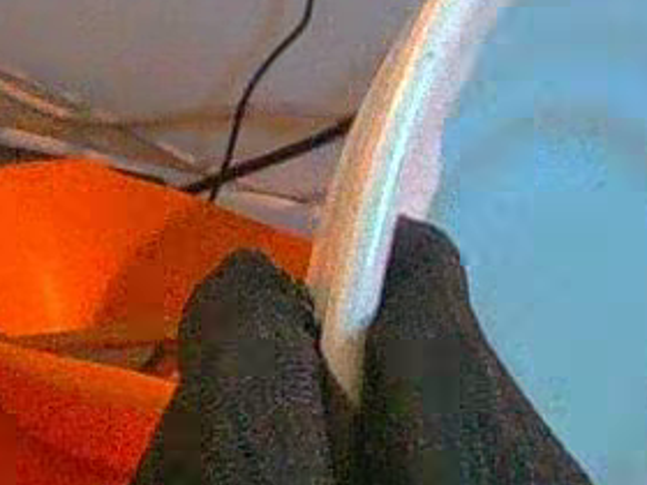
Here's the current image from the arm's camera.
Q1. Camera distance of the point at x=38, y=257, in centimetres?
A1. 35.3 centimetres

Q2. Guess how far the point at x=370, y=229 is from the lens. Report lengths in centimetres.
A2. 8.1 centimetres

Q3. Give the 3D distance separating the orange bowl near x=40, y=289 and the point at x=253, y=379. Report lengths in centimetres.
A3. 29.6 centimetres

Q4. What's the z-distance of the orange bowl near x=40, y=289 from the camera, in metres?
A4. 0.347 metres

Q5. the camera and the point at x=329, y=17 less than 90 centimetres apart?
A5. Yes

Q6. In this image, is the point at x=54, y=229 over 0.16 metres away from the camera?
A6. Yes

